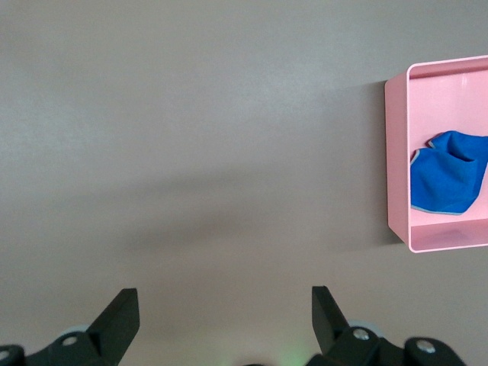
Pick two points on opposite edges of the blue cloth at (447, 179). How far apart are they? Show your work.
Physical size ~ 16.5 cm
Opposite edges: (445, 214), (451, 131)
Apparent size = sqrt((451 - 445)**2 + (214 - 131)**2) = 83 px
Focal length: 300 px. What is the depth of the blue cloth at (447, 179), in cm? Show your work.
Distance from the camera = focal length * physical size / apparent size = 300 * 16.5 / 83 = 59.6 cm
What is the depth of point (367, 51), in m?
0.550
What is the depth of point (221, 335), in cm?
67.4
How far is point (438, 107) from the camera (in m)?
0.569
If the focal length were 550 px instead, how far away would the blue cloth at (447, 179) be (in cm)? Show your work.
Distance from the camera = focal length * physical size / apparent size = 550 * 16.5 / 83 = 109.3 cm
